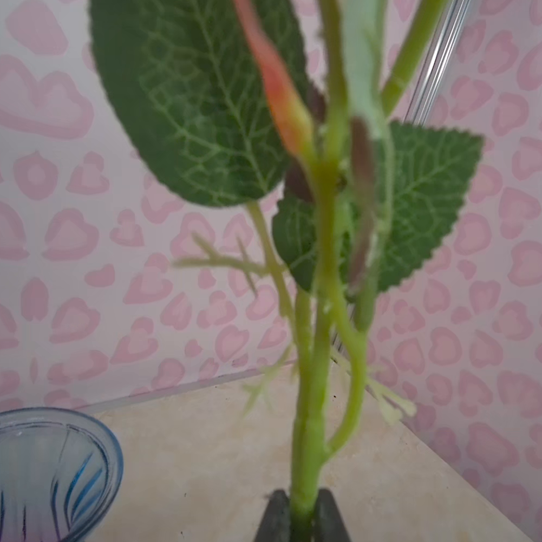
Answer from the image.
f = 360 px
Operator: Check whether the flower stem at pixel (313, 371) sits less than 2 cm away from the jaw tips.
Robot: no
